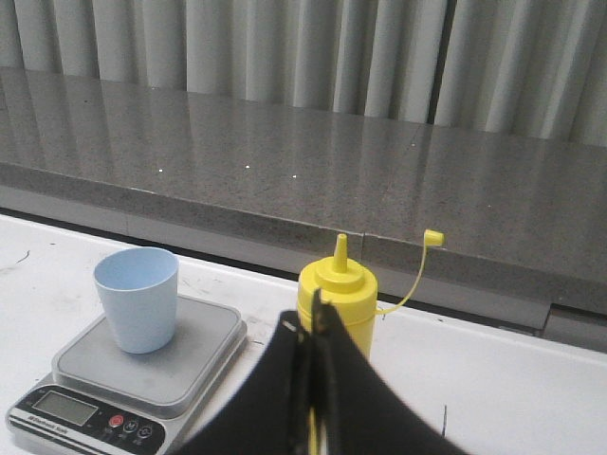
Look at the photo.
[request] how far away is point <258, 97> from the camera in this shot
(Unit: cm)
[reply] 124.1
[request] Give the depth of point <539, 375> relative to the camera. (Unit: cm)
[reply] 50.6
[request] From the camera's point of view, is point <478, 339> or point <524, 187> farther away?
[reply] point <524, 187>
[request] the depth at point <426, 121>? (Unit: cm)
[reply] 112.8
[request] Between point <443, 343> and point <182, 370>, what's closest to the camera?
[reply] point <182, 370>
